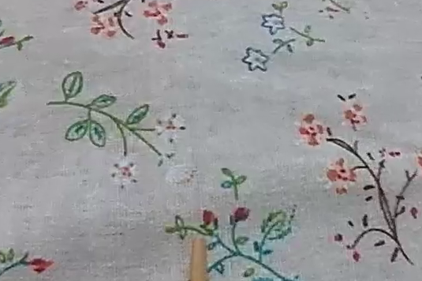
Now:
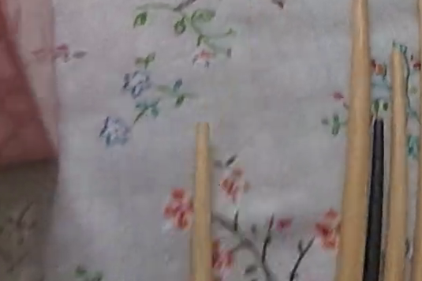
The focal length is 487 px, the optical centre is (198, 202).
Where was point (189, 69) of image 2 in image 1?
out of view
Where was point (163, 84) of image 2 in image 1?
out of view
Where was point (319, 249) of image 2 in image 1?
out of view
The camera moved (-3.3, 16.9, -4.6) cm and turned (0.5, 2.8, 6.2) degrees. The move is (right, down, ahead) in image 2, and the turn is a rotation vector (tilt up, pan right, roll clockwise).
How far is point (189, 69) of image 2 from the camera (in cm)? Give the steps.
In image 1: out of view, so can't triangulate
Depth by eye ≈ 15.4 cm
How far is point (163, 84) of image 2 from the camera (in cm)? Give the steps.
In image 1: out of view, so can't triangulate
Depth by eye ≈ 15.1 cm
